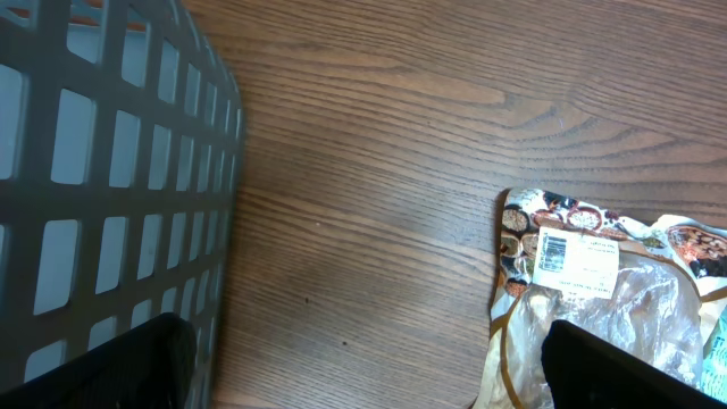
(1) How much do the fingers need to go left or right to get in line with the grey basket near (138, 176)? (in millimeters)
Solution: Something like 90 mm left.
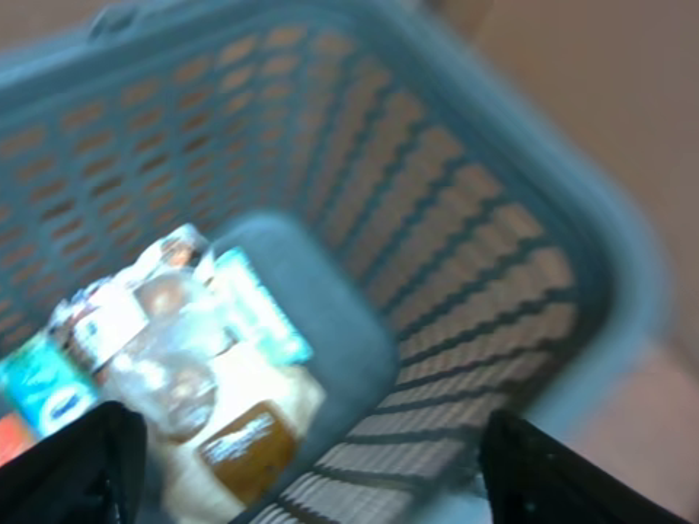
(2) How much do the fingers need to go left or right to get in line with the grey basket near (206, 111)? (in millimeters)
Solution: Something like 72 mm left.
